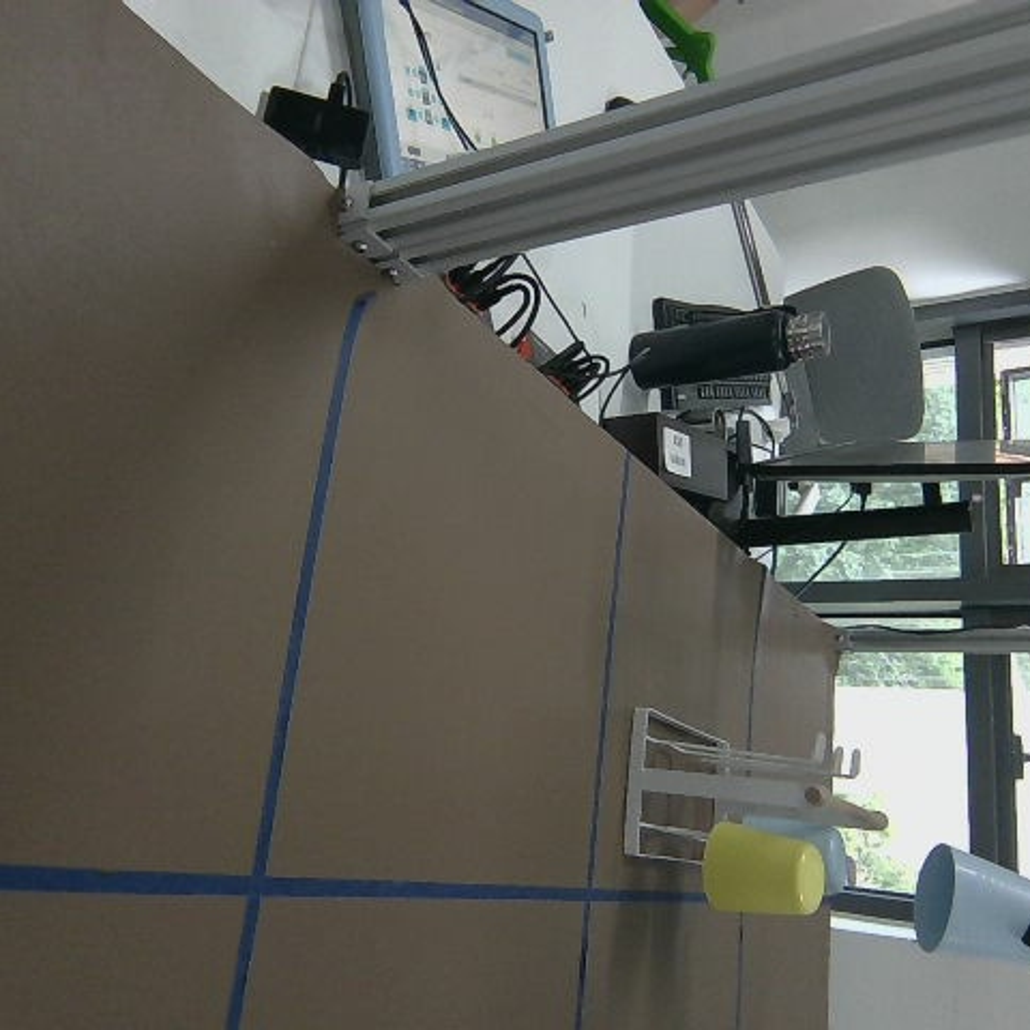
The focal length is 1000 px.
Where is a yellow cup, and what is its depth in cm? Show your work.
Location: (758, 870)
Endpoints: (704, 867), (822, 867)
Span in the image = 822 - 704 = 118 px
Real span ≈ 9.7 cm
Distance = focal length · real span / span in the image = 1000 · 9.7 / 118 = 82.2 cm
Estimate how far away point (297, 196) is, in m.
0.576
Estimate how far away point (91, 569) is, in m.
0.449
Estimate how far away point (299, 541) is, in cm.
56.3
